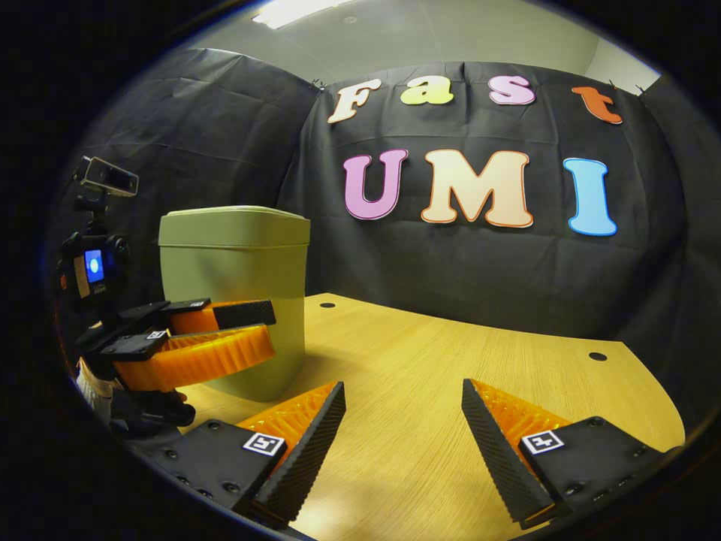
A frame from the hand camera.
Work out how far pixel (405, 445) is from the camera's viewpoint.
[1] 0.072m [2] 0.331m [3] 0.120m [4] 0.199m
4

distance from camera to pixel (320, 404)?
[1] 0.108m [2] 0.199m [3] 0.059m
1

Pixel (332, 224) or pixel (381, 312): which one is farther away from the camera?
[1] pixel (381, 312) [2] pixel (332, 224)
2

